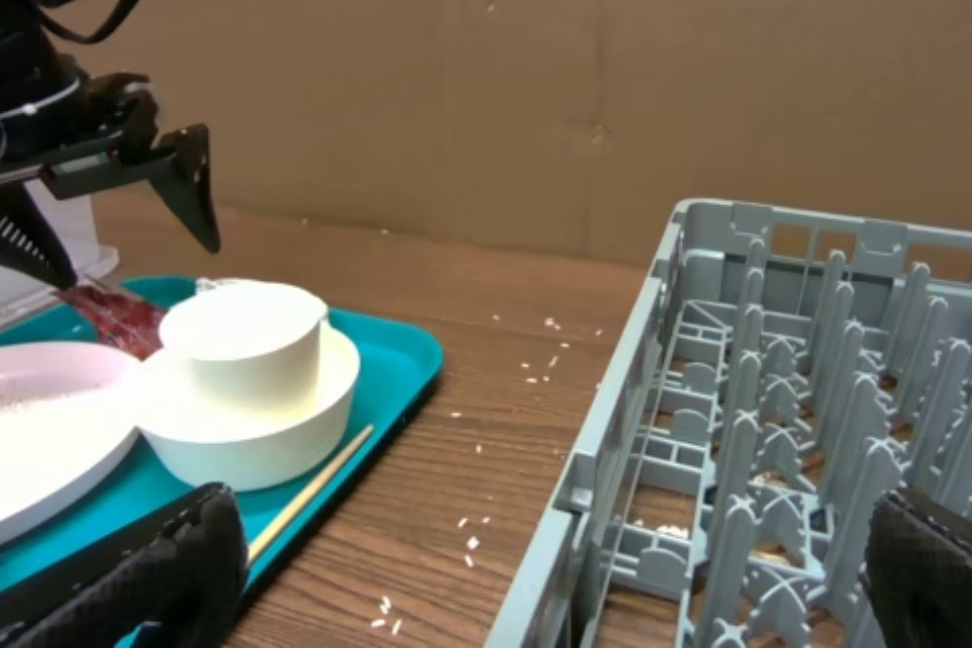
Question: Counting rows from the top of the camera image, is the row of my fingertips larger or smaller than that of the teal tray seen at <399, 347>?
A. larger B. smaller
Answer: A

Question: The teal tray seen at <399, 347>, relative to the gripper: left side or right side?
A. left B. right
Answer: A

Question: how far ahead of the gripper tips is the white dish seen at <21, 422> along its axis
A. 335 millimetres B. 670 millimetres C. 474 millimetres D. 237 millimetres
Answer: D

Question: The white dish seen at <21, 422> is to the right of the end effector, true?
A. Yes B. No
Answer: B

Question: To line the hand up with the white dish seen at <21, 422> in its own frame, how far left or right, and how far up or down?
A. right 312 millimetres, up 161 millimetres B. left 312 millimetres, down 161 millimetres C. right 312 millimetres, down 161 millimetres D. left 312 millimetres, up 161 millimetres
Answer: B

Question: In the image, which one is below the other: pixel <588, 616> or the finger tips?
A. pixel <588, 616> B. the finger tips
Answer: A

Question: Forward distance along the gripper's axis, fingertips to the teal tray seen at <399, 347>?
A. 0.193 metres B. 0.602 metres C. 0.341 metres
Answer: C

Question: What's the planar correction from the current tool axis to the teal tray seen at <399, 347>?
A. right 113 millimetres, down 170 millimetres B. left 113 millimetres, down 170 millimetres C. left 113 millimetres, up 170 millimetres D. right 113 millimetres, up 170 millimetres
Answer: B

